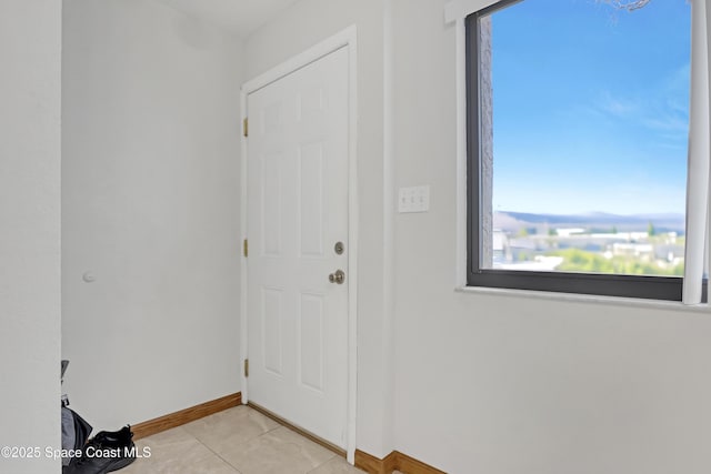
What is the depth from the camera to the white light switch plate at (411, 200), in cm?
172.8
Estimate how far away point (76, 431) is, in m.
1.479
